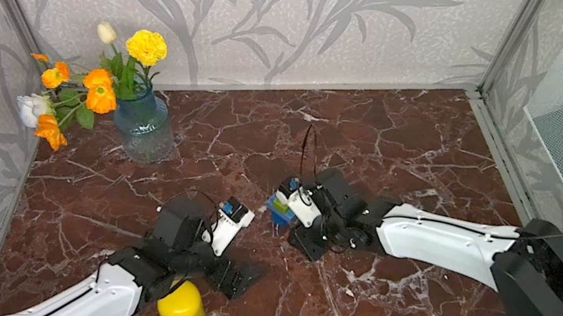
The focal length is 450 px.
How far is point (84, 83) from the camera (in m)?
0.712
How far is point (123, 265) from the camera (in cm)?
61.8
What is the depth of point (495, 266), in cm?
47.4
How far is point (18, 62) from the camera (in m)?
1.118
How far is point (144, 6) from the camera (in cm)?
108.4
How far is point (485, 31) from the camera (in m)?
1.142
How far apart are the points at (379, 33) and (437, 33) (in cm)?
14.7
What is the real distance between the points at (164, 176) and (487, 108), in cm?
88.7
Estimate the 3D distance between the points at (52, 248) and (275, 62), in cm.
69.5
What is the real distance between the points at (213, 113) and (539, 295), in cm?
85.1
